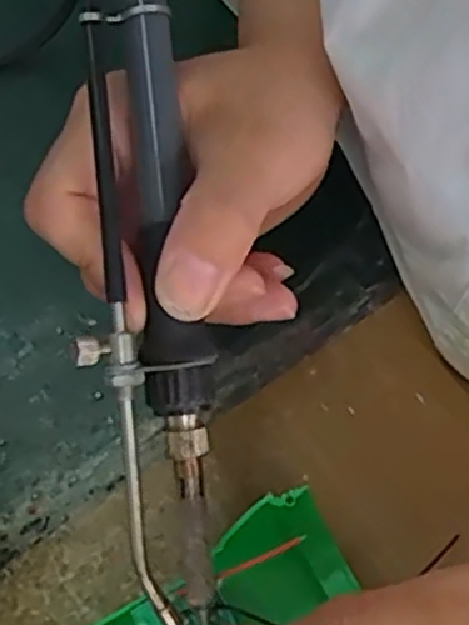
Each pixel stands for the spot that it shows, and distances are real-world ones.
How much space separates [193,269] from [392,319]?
4.52 inches

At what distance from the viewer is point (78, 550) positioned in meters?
0.27

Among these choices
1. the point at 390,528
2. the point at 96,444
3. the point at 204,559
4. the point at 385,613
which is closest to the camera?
the point at 385,613

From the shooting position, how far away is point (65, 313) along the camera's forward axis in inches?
12.24

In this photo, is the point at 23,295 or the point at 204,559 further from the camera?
the point at 23,295

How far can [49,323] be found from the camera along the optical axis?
1.016 feet

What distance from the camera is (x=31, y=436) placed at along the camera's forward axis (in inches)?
11.51

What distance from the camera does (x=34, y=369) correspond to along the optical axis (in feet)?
0.99

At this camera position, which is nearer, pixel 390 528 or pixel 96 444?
pixel 390 528

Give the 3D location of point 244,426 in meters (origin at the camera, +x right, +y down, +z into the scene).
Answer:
(0.004, 0.040, 0.284)

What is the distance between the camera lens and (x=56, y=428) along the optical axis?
0.29 metres

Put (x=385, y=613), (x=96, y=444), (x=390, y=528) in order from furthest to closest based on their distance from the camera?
(x=96, y=444) > (x=390, y=528) > (x=385, y=613)

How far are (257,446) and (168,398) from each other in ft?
0.24

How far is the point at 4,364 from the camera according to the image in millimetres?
304

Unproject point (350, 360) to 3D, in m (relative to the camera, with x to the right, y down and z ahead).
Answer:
(0.043, 0.018, 0.295)

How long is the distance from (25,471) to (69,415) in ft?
0.08

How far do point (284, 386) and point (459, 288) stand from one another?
75 millimetres

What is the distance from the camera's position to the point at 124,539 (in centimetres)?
27.1

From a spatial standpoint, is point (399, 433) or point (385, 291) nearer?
point (399, 433)

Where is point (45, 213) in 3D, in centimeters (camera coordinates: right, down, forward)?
(-5.1, -2.7, 22.1)

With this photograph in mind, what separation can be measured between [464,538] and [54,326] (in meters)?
0.17

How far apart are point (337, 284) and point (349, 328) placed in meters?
0.02

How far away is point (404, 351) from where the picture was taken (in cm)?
29.4
